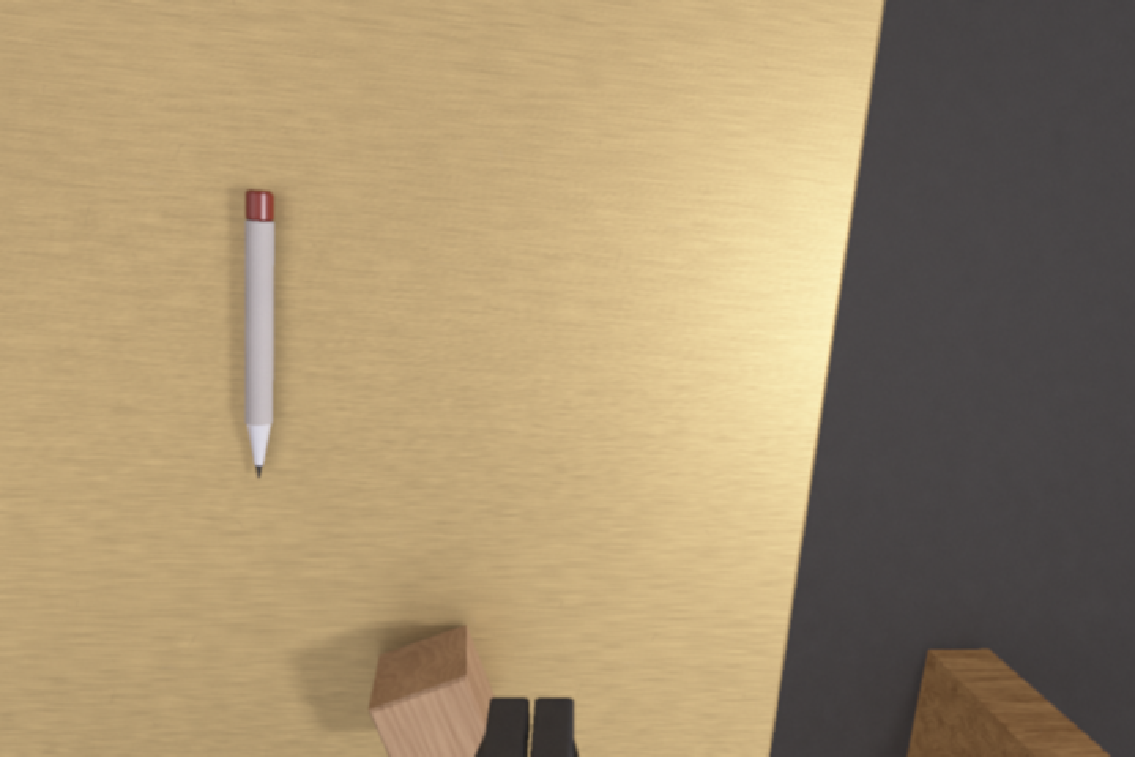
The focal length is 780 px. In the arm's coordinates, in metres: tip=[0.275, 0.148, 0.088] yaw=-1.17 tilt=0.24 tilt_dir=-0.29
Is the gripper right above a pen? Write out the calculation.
Pen: pixel (259, 319)
Where the gripper would land: (498, 429)
Offset right in the image ≈ -0.075 m
Offset up in the image ≈ 0.043 m
Image right, in the arm's axes = (cos(yaw), sin(yaw)) = (cos(-1.17), sin(-1.17)) = (0.390, -0.921)
Image up, in the arm's axes = (-sin(yaw), cos(yaw)) = (0.921, 0.390)
Move = offset right × image right + offset up × image up = -0.075 × (0.390, -0.921) + 0.043 × (0.921, 0.390) = (0.010, 0.086) m
New position = tip + move = (0.275, 0.148) + (0.010, 0.086) = (0.285, 0.234) m
Length of the move = √(0.010² + 0.086²) = 0.087 m
Lined up (within 0.02 m)? 0.087 ≥ 0.02, so no
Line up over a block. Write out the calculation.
Block: pixel (431, 697)
Where the gripper would land: (498, 429)
Offset right in the image ≈ -0.025 m
Offset up in the image ≈ -0.083 m
Image right, in the arm's axes = (cos(yaw), sin(yaw)) = (cos(-1.17), sin(-1.17)) = (0.390, -0.921)
Image up, in the arm's axes = (-sin(yaw), cos(yaw)) = (0.921, 0.390)
Move = offset right × image right + offset up × image up = -0.025 × (0.390, -0.921) + (-0.083) × (0.921, 0.390) = (-0.086, -0.009) m
New position = tip + move = (0.275, 0.148) + (-0.086, -0.009) = (0.189, 0.139) m
Length of the move = √((-0.086)² + (-0.009)²) = 0.086 m
Lined up before moving (within 0.02 m)? 0.086 ≥ 0.02, so no
